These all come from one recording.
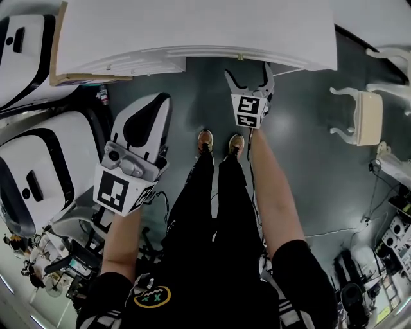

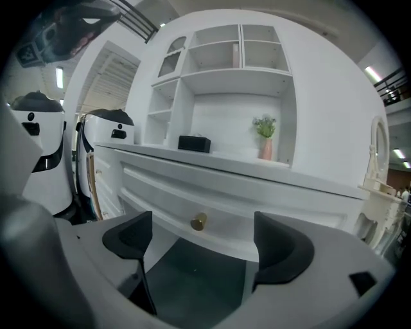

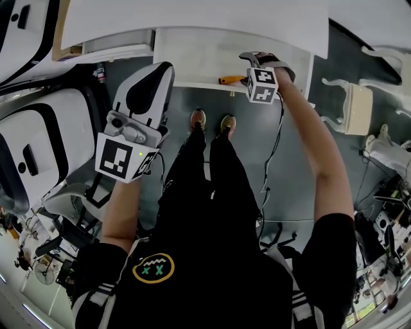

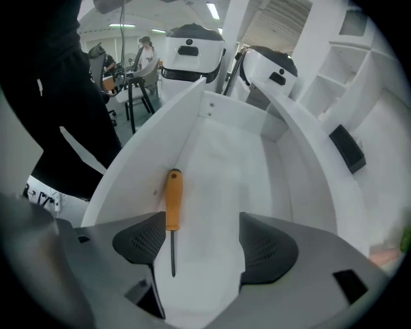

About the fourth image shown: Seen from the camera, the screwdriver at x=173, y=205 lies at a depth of 138 millimeters.
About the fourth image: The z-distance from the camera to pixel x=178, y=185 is 152 millimeters.
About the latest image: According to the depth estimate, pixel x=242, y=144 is 256 millimeters from the camera.
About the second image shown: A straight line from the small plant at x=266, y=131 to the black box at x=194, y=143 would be 448 millimeters long.
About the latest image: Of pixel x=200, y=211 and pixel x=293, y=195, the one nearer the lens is pixel x=200, y=211.
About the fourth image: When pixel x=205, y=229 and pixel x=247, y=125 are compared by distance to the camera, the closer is pixel x=205, y=229.
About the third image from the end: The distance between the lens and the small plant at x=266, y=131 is 486 millimeters.
